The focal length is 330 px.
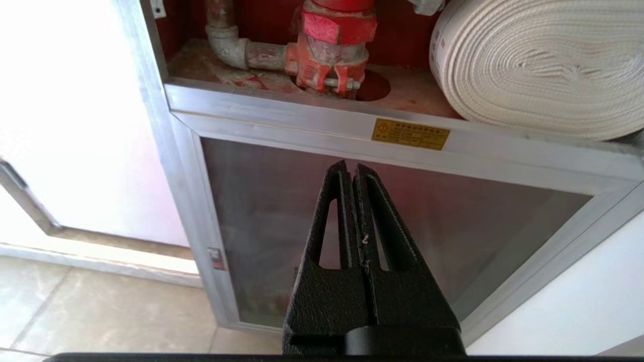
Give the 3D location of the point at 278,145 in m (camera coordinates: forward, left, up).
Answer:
(0.449, 0.064, 0.050)

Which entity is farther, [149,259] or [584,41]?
[149,259]

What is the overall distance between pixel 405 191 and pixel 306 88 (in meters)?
0.204

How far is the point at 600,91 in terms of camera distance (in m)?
0.385

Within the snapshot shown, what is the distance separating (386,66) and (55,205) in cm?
109.0

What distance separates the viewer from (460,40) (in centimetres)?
36.2

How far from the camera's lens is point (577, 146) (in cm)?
39.8

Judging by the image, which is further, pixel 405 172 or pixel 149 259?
pixel 149 259

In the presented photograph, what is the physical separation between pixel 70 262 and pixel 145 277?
0.280m

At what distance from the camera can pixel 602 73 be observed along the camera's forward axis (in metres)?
0.373

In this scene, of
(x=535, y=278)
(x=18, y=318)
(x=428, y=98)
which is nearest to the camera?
(x=428, y=98)

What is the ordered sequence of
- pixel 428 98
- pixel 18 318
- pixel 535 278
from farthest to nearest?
1. pixel 18 318
2. pixel 535 278
3. pixel 428 98

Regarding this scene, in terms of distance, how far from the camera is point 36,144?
82.6cm

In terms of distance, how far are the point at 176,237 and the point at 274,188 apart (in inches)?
27.59

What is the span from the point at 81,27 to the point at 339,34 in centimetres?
51.7

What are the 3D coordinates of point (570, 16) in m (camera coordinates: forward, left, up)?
(0.339, -0.253, 0.171)

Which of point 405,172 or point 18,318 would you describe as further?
point 18,318

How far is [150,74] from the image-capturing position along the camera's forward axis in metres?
0.396

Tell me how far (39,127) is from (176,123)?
0.594 m

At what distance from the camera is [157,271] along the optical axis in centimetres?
116.4

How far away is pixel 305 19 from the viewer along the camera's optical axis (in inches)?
15.31

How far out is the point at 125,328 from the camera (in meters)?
1.089

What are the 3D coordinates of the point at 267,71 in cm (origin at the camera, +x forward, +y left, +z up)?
(47.7, 8.4, 16.2)
